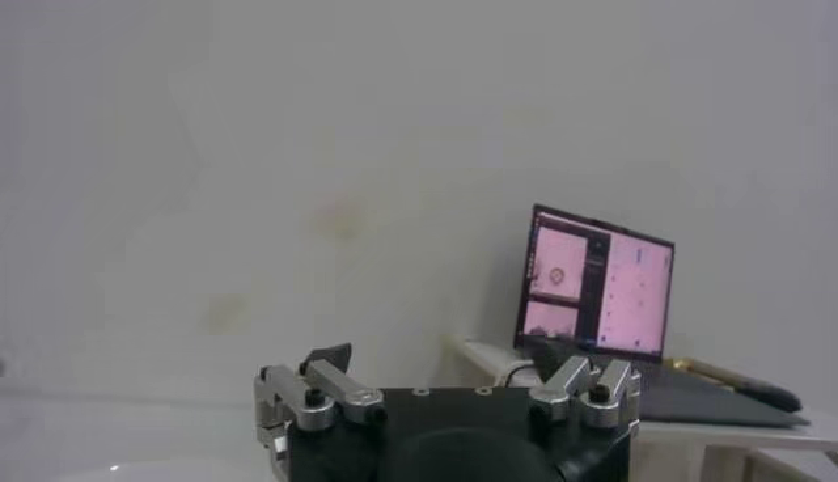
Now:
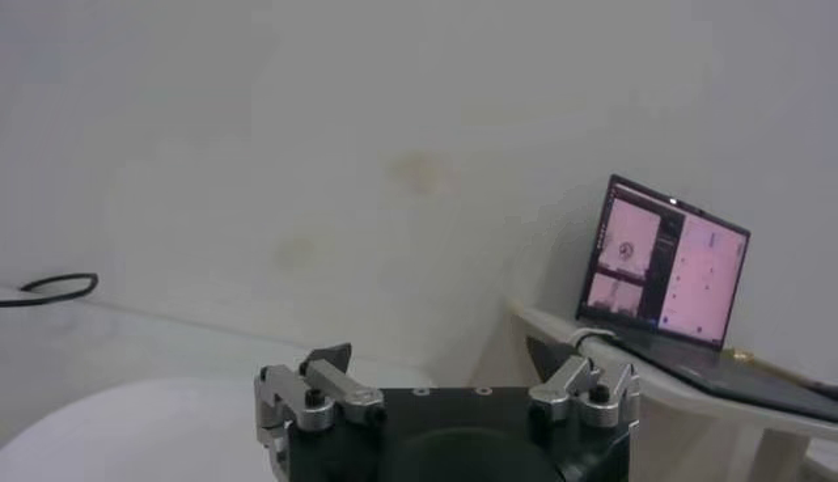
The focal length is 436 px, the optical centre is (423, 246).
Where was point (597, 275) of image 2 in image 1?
[531, 303]
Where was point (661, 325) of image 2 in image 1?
[600, 344]
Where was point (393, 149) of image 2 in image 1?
[317, 200]
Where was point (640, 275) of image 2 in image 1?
[574, 298]
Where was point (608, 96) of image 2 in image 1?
[525, 128]
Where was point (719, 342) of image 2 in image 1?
[658, 353]
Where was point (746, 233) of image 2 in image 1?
[671, 245]
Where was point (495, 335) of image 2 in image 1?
[440, 372]
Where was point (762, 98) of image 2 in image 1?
[671, 117]
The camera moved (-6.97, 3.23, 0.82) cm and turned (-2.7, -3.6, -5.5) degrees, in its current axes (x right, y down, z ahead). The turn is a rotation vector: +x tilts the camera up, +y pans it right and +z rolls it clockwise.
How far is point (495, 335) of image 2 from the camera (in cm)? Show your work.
Match in image 1: (440, 372)
Lens distortion: small
With the camera's turn undone = (440, 372) rotated by (2.7, 3.6, 5.5) degrees = (456, 353)
Disparity in x = 456 - 495 = -39 px
Pixels from centre = 456 - 423 = 33 px
Depth = (focal length * move right - pixels from centre * move ahead) / disparity = (436 * (-6.97) - 33 * 0.82) / (-39) = (-3038.92 - 27.06) / (-39) = -3065.98 / (-39) = 78.6 cm
